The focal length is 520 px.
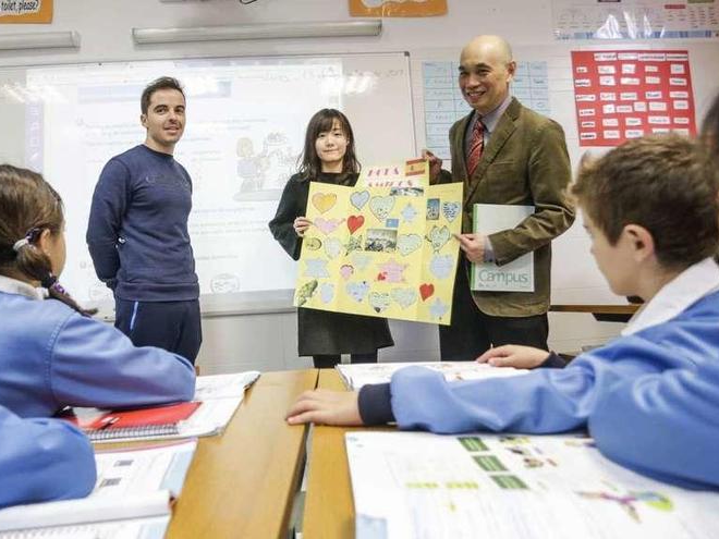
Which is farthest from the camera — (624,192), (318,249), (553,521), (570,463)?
(318,249)

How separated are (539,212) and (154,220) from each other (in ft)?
4.84

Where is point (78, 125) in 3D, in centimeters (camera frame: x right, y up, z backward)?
(-145, 74, -261)

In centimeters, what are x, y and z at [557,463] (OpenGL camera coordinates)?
(21, -21, -58)

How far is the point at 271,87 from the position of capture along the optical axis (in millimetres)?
2710

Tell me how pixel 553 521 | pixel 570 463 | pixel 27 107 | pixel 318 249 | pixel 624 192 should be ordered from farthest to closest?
pixel 27 107 → pixel 318 249 → pixel 624 192 → pixel 570 463 → pixel 553 521

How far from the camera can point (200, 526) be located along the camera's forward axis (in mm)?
487

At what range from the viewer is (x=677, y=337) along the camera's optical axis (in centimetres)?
70

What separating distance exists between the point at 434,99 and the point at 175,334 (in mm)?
1773

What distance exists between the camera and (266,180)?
270cm

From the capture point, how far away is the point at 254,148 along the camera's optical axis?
8.85 ft

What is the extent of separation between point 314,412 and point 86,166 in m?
2.39

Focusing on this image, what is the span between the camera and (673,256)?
2.83 feet

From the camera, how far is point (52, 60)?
262 centimetres

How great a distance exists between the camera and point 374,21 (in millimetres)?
2727

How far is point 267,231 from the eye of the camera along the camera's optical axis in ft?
8.82

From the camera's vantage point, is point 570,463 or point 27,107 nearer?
point 570,463

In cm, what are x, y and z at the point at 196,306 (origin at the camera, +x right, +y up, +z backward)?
(-70, -16, -220)

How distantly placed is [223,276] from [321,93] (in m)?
1.09

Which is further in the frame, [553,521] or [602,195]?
[602,195]

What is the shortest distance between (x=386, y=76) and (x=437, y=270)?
128 centimetres

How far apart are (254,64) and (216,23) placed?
0.30 meters

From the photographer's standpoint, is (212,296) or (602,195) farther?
(212,296)
